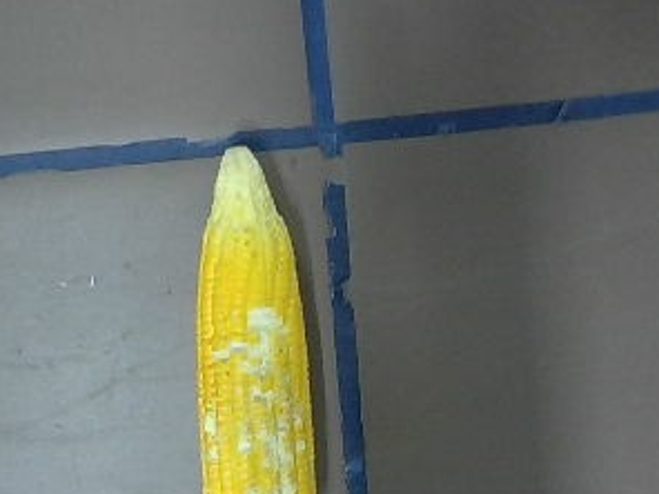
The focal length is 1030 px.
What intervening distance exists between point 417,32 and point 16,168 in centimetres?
18.5

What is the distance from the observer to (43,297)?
45.8 centimetres

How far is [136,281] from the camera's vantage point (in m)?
0.460

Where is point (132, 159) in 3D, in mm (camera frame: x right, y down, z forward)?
(-87, -39, 454)

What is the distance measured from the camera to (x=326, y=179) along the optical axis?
0.461 metres

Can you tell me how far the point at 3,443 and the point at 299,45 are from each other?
0.740 feet

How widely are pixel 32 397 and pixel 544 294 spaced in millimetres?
237

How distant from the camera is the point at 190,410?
468mm

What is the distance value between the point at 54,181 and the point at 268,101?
0.331 ft

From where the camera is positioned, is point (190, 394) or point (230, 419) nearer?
point (230, 419)

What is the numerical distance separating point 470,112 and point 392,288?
0.275 feet

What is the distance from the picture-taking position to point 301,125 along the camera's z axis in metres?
0.458

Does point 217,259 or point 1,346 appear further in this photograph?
point 1,346

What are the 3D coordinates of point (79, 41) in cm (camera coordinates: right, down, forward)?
(-10.9, -8.9, 44.7)

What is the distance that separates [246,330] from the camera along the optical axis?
1.365 feet

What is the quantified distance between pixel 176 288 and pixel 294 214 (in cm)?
6.3

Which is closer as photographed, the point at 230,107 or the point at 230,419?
the point at 230,419

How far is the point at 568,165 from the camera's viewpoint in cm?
46.7

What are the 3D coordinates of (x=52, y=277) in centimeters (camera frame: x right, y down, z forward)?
(-12.5, 1.3, 45.7)

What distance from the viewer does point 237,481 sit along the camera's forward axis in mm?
420

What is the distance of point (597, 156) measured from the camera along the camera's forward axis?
468 millimetres
